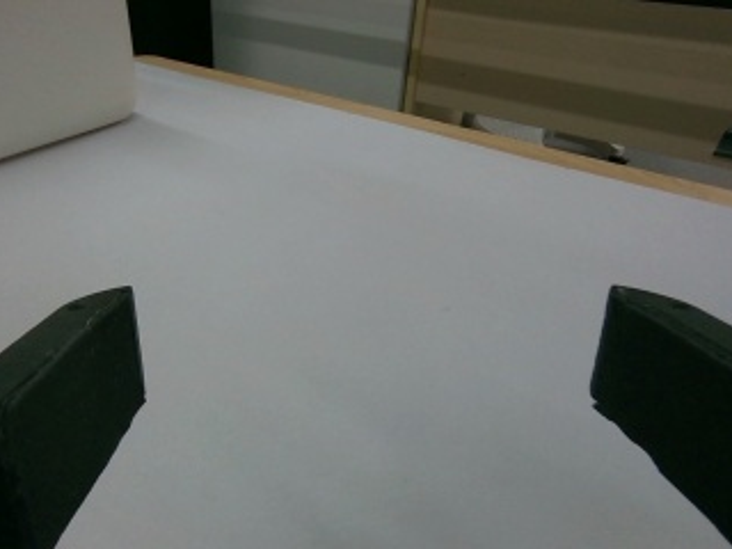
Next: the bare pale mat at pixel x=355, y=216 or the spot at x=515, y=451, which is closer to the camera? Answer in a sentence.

Between the bare pale mat at pixel x=355, y=216 and the spot at x=515, y=451, the lens is nearest to the spot at x=515, y=451.

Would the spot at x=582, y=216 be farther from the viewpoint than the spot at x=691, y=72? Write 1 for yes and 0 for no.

0

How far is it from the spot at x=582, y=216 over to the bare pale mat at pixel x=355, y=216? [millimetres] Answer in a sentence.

The distance separating the spot at x=582, y=216 and the bare pale mat at pixel x=355, y=216 is roughly 149 millimeters.

